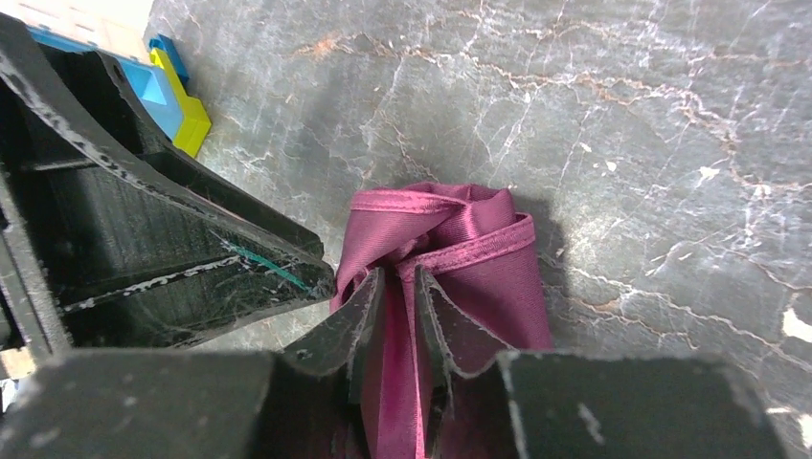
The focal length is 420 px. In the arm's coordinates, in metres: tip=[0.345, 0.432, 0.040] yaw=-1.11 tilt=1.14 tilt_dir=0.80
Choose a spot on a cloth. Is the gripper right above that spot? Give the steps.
Cloth: pixel (449, 229)
Going straight down, the gripper lands at: (399, 277)
Error right in the picture ≈ 0.021 m
Error up in the picture ≈ 0.016 m
Picture right, in the arm's axes = (cos(yaw), sin(yaw)) = (cos(-1.11), sin(-1.11)) = (0.445, -0.896)
Picture up, in the arm's axes = (-sin(yaw), cos(yaw)) = (0.896, 0.445)
Move = error right * picture right + error up * picture up = 0.021 * (0.445, -0.896) + 0.016 * (0.896, 0.445) = (0.024, -0.012) m
Target = tip + move = (0.345, 0.432) + (0.024, -0.012) = (0.369, 0.420) m
Distance to move = sqrt(0.024^2 + (-0.012)^2) = 0.027 m
Lined up (within 0.02 m)? 0.027 >= 0.02, so no
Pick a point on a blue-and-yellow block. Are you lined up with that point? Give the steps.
Blue-and-yellow block: pixel (195, 124)
Going straight down, the gripper lands at: (399, 277)
Error right in the picture ≈ -0.196 m
Error up in the picture ≈ 0.113 m
Picture right, in the arm's axes = (cos(yaw), sin(yaw)) = (cos(-1.11), sin(-1.11)) = (0.445, -0.896)
Picture up, in the arm's axes = (-sin(yaw), cos(yaw)) = (0.896, 0.445)
Move = error right * picture right + error up * picture up = -0.196 * (0.445, -0.896) + 0.113 * (0.896, 0.445) = (0.014, 0.226) m
Target = tip + move = (0.345, 0.432) + (0.014, 0.226) = (0.359, 0.658) m
Distance to move = sqrt(0.014^2 + 0.226^2) = 0.226 m
Lined up (within 0.02 m)? 0.226 >= 0.02, so no
